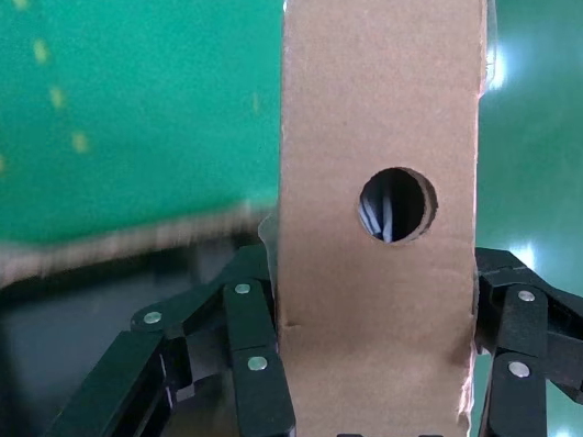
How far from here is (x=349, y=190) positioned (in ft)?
0.38

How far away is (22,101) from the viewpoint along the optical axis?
1.563ft

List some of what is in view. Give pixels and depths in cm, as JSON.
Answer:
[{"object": "box", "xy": [376, 114], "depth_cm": 11.5}]

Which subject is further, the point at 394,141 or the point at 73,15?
the point at 73,15

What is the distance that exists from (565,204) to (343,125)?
549mm

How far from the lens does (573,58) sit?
0.54 meters

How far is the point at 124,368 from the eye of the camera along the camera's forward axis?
9.5 centimetres

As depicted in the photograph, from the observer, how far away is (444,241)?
116 millimetres

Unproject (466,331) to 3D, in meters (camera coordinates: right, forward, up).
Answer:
(0.044, 0.118, -0.029)

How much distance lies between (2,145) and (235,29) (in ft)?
0.84

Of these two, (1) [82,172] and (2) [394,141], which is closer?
(2) [394,141]

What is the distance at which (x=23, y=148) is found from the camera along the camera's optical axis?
1.566 ft

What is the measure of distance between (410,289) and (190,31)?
47.2 cm

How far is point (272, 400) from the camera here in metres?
0.08

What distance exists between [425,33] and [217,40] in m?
0.45

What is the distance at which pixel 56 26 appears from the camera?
0.48 metres

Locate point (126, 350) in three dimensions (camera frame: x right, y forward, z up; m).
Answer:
(-0.033, 0.100, -0.027)
